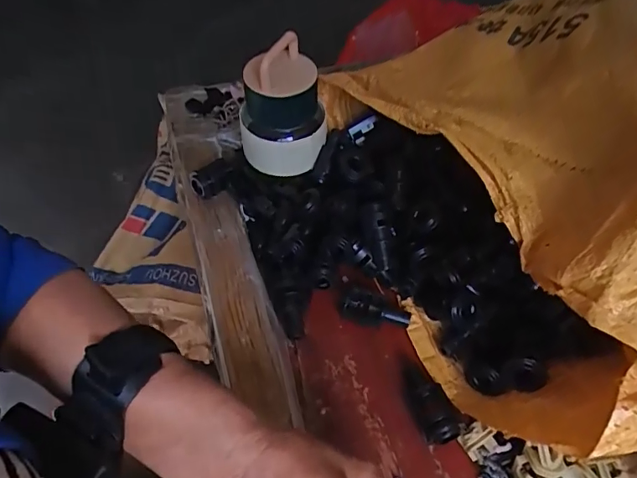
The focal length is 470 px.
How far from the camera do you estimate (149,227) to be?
1086mm

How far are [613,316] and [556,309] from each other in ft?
0.359

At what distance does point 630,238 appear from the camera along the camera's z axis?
0.735ft

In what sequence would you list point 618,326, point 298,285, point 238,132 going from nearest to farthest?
point 618,326 < point 298,285 < point 238,132

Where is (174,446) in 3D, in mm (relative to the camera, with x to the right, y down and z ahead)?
(-72, 104, 239)

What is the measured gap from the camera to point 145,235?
3.577 feet

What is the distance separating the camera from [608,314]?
0.221m

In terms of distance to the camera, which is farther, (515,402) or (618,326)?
(515,402)

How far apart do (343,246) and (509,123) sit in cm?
15.7

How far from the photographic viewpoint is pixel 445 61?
1.564 feet

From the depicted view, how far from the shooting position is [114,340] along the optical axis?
253mm

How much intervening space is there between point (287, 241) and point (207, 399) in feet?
0.566

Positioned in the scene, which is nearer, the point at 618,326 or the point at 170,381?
the point at 618,326

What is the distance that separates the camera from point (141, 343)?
0.257 metres

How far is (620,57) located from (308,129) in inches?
9.26

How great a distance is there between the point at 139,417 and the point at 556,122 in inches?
13.12

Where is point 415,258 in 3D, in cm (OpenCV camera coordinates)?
(7.3, 1.5, 35.9)

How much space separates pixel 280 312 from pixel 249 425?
0.442ft

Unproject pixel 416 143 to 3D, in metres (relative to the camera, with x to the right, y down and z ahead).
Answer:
(0.087, -0.085, 0.423)

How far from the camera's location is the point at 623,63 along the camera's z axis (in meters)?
0.321

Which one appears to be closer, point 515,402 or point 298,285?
point 515,402

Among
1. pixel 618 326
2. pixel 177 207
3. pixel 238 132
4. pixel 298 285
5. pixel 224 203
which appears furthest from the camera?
pixel 177 207

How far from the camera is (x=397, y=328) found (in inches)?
14.41
